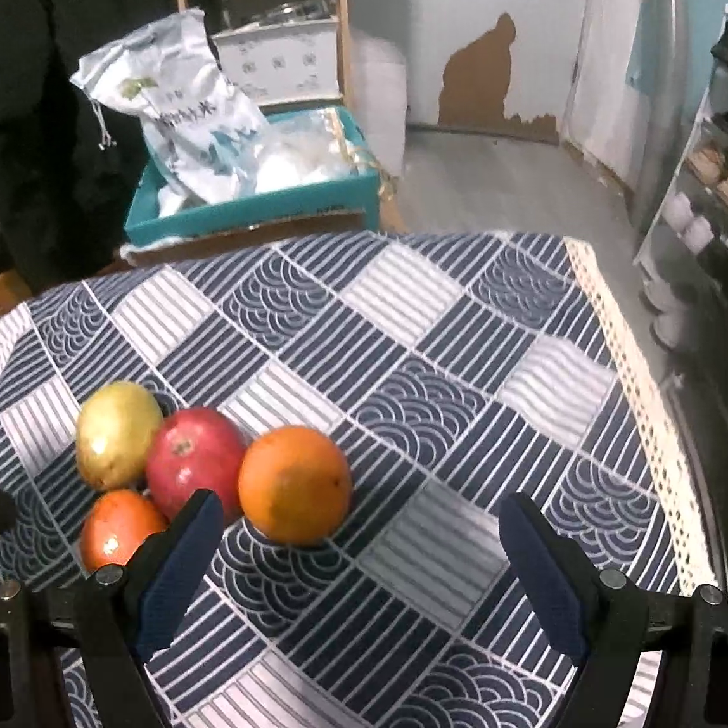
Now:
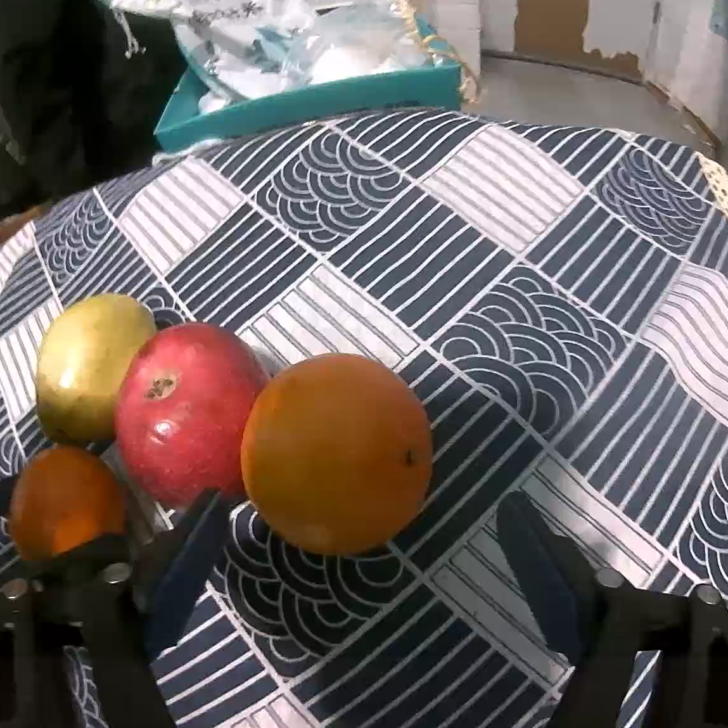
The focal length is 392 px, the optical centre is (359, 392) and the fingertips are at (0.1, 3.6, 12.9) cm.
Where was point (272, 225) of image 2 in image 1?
[235, 330]
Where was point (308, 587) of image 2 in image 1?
[280, 575]
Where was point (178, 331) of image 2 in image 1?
[189, 413]
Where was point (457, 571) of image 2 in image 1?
[377, 557]
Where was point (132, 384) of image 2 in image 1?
[161, 447]
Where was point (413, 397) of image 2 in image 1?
[339, 450]
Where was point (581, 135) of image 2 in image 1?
[465, 243]
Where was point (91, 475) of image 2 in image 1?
[141, 508]
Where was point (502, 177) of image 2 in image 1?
[400, 287]
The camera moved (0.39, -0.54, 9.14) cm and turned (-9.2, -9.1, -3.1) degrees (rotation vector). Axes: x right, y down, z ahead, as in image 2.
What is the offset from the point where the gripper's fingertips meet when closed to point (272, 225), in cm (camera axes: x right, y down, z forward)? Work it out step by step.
Match in image 1: (235, 330)
Lens distortion: too large to triangulate
Estimated depth ≈ 21.2 cm
Right of the camera ≈ -5.2 cm
Down from the camera ≈ -9.8 cm
From the fingertips = (right, down, depth) - fingertips = (-5.2, -9.8, 21.2) - (0.1, 3.6, 12.9) = (-5.3, -13.4, 8.3) cm
Between the fingers? no
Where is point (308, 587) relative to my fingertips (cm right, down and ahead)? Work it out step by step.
Match in image 1: (280, 575)
Lens distortion: noticeable, but triangulation still works here
Without the rotation = (280, 575) rotated by (9.2, 9.1, 3.1) degrees = (339, 498)
Parallax in y = 498 - 587 = -89 px
Pixels from centre = 498 - 392 = 106 px
Depth = (focal length · move down - pixels from centre · move ahead) / parallax = (392 · (-0.54) - 106 · 9.14) / (-89) = (-211.68 - 968.84) / (-89) = -1180.52 / (-89) = 13.3 cm
Right of the camera ≈ -1.9 cm
Down from the camera ≈ 7.3 cm
From the fingertips = (right, down, depth) - fingertips = (-1.9, 7.3, 13.3) - (0.1, 3.6, 12.9) = (-2.0, 3.7, 0.4) cm
Between the fingers? no
